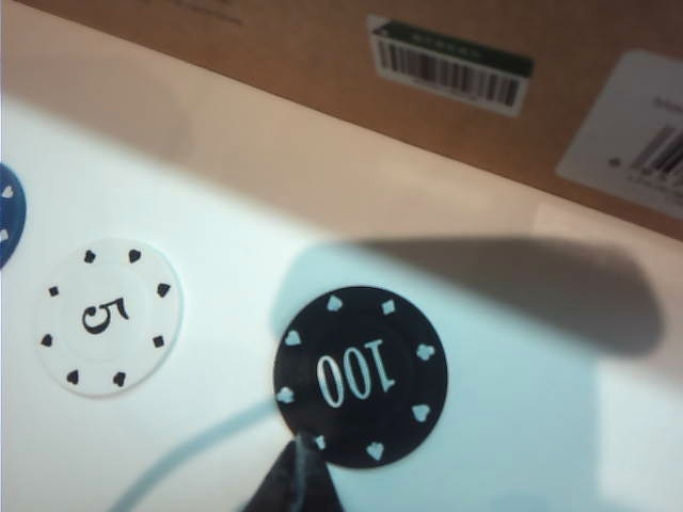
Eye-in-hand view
Question: If the photo is cropped starting at the upper edge, would the blue chip at (13, 200) be removed before the small black poker chip at (361, 372)?
Answer: yes

Question: To push the blue chip at (13, 200) off the nearer of the photo's left and right edges, which side of it do I poke, left or right?
Answer: right

Question: Counting objects from the left edge of the photo, would the blue chip at (13, 200) be counted before the small black poker chip at (361, 372)?
Answer: yes

